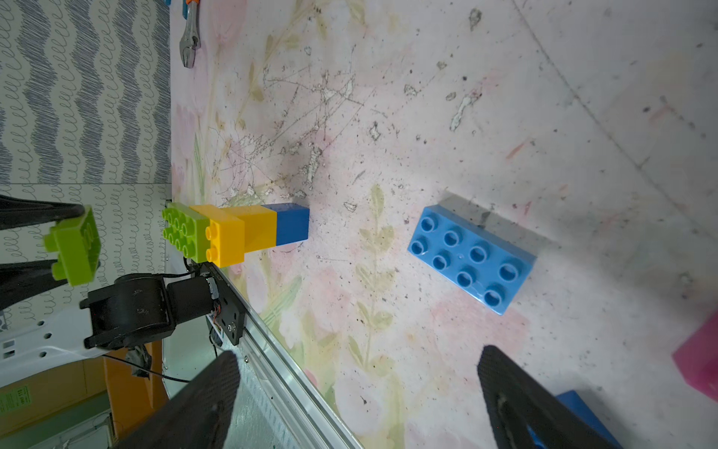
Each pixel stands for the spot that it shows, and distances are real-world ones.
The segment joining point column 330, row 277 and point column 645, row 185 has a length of 21.9 cm.
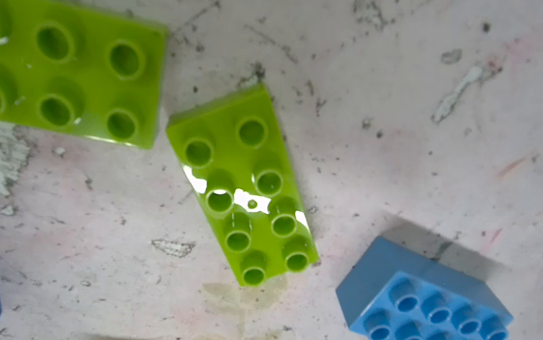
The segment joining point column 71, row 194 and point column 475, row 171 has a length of 14.4 cm.
